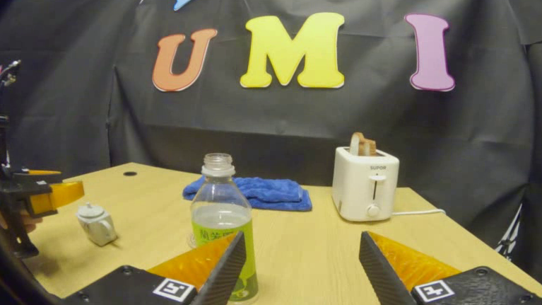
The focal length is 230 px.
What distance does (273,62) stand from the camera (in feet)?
2.48

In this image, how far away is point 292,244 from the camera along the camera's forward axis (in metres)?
0.39

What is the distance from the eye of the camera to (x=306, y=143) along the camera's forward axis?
736 mm

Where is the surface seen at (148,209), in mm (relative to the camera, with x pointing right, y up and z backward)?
(-297, -150, -488)

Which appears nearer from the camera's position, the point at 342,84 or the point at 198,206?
the point at 198,206

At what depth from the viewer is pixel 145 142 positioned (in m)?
0.96

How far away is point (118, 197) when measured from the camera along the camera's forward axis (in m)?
0.53

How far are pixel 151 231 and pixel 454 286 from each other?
46.2 cm

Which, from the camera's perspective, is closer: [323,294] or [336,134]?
[323,294]

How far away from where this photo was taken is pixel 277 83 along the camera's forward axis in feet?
2.48

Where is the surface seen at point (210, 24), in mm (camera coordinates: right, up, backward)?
(-276, 617, -839)

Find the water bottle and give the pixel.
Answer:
(222, 217)

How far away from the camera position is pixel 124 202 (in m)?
0.50

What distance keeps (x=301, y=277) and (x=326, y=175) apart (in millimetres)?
478

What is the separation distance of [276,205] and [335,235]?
173mm

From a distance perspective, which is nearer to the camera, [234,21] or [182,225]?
[182,225]

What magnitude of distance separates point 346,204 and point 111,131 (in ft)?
3.77

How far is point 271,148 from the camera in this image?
0.78m
